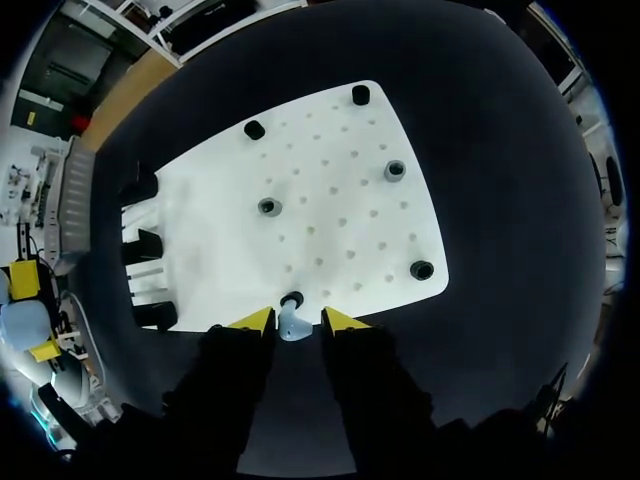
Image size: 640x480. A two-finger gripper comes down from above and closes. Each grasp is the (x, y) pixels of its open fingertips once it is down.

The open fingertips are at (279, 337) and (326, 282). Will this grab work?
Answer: Yes

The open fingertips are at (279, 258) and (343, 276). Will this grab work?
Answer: No

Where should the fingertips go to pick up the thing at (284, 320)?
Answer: [[269, 302], [333, 320]]

